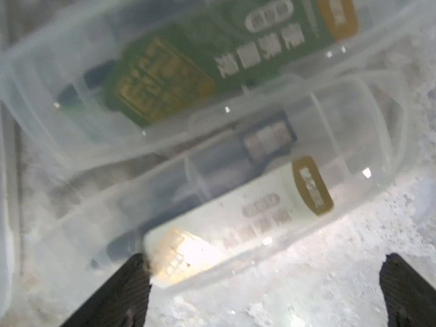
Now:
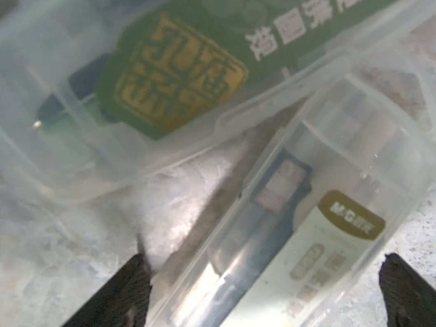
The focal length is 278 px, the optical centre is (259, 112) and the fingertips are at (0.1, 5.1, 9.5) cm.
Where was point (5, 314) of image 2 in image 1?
[40, 272]
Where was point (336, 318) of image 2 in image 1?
[317, 290]
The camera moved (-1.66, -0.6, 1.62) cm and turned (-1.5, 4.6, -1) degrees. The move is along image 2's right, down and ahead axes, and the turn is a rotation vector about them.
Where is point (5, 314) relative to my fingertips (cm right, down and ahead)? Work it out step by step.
Match in image 1: (40, 272)
Lens distortion: small
Without the rotation = (40, 272) rotated by (1.5, -4.6, 1) degrees = (2, 269)
Parallax in y = 269 - 314 = -45 px
Pixels from centre = 269 - 112 = 157 px
Depth = (focal length · move down - pixels from centre · move ahead) / parallax = (278 · (-0.6) - 157 · 1.62) / (-45) = (-166.8 - 254.34) / (-45) = -421.14 / (-45) = 9.4 cm
Right of the camera ≈ -8.6 cm
Down from the camera ≈ 6.4 cm
From the fingertips = (right, down, depth) - fingertips = (-8.6, 6.4, 9.4) - (0.1, 5.1, 9.5) = (-8.7, 1.3, -0.1) cm
Between the fingers? no
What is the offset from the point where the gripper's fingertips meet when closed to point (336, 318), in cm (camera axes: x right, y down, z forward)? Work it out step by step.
Match in image 1: (317, 290)
Lens distortion: small
Without the rotation = (317, 290) rotated by (1.5, -4.6, 1) degrees = (290, 278)
Parallax in x = 290 - 336 = -46 px
Pixels from centre = 290 - 259 = 31 px
Depth = (focal length · move right - pixels from centre · move ahead) / parallax = (278 · (-1.66) - 31 · 1.62) / (-46) = (-461.48 - 50.22) / (-46) = -511.7 / (-46) = 11.1 cm
Right of the camera ≈ 3.1 cm
Down from the camera ≈ 7.7 cm
From the fingertips = (right, down, depth) - fingertips = (3.1, 7.7, 11.1) - (0.1, 5.1, 9.5) = (3.0, 2.6, 1.6) cm
Between the fingers? no
